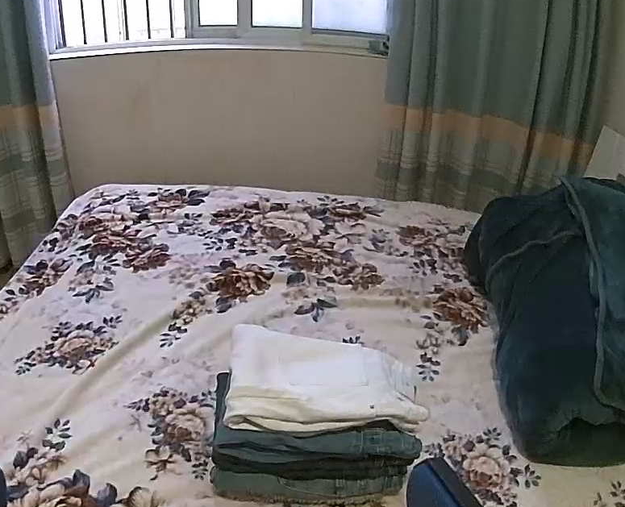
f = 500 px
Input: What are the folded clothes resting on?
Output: A bed with a floral cover.
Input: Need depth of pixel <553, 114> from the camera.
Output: 5.5 ft from the camera.
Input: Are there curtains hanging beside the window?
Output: Yes, on both sides.
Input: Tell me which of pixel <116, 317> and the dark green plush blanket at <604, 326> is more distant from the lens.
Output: Farther: pixel <116, 317>
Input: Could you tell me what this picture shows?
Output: It shows a neat stack of folded clothes and a bundled dark plush blanket on a flower-patterned cover, with a curtained window behind.
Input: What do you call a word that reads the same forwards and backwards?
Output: A palindrome.
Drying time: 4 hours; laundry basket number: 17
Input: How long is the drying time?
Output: The drying time is 4 hours.
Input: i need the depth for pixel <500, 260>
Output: It's 3.8 ft away.
